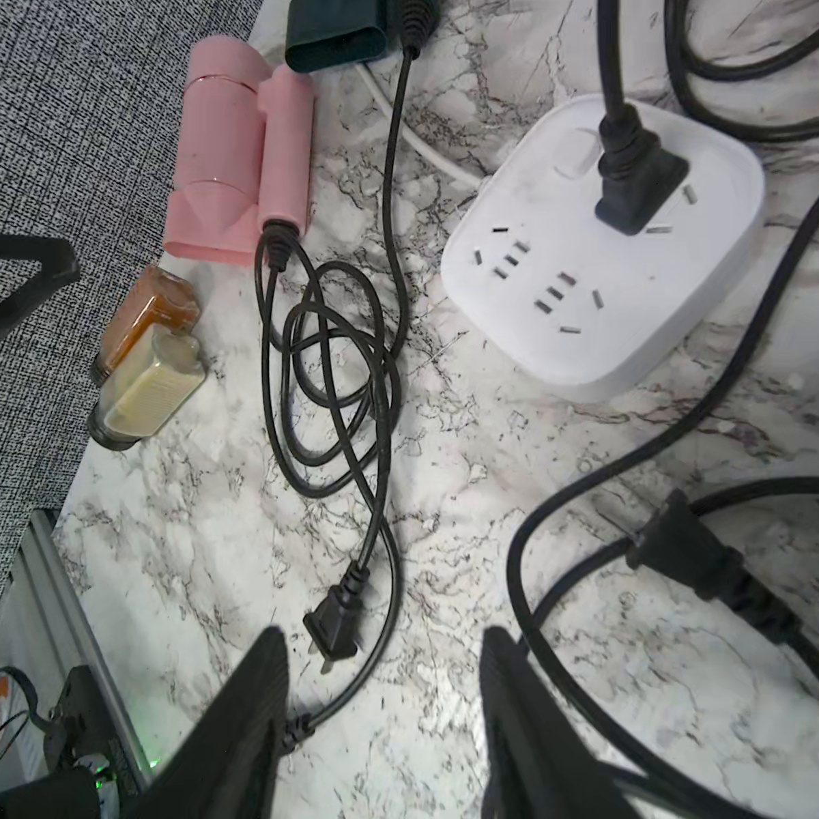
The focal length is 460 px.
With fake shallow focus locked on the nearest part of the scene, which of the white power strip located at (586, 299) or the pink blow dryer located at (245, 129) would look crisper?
the white power strip

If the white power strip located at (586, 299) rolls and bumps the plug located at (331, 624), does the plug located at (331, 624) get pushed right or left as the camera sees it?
left

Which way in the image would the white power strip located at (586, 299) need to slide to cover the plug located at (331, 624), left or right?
left

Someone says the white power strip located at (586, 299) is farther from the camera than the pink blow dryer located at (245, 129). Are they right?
no

